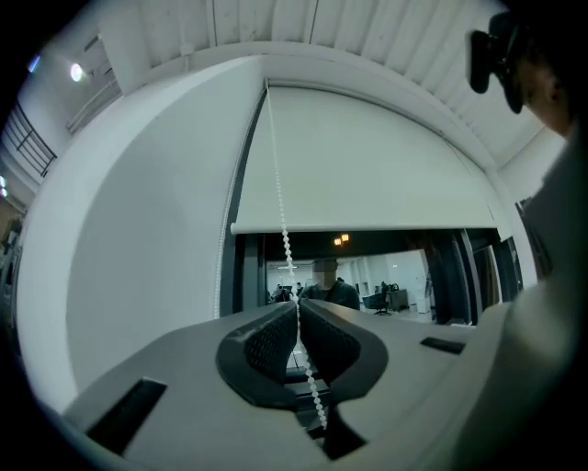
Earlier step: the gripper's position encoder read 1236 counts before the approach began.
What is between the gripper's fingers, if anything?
A white beaded pull chain runs between the gripper's fingers.
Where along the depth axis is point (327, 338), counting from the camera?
2.8 inches
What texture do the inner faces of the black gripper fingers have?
A grid of small raised bumps
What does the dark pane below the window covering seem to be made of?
Glass
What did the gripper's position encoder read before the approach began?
1236 counts
